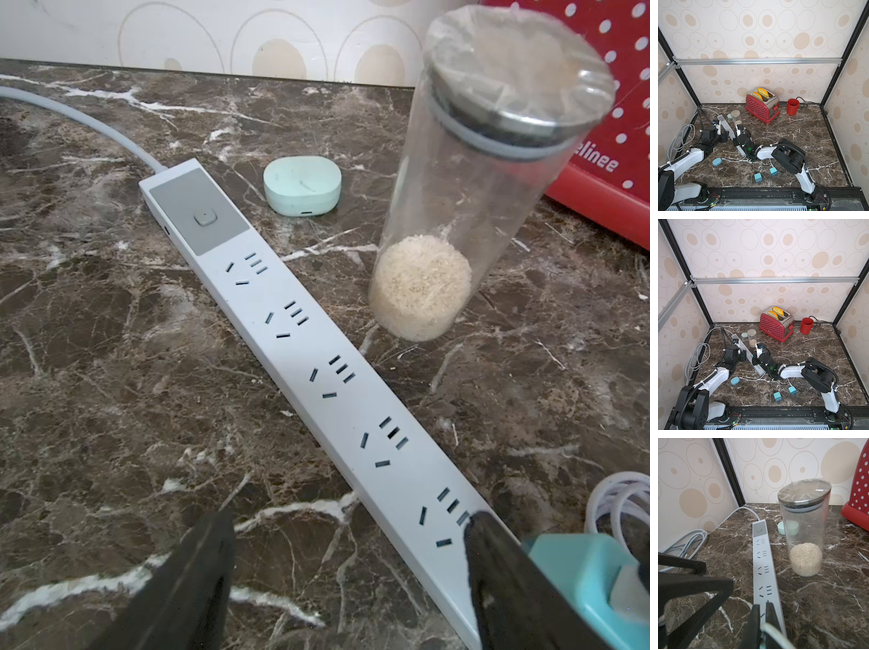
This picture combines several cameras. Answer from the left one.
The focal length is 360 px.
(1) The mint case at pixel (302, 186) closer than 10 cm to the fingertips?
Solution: No.
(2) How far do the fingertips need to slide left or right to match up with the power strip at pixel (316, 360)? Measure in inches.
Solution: 0.7 in left.
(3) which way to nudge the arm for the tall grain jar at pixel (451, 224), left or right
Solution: Right.
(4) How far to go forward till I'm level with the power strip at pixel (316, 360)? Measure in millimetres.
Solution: About 110 mm.
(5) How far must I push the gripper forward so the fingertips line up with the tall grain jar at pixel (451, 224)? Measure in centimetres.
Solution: About 9.7 cm.
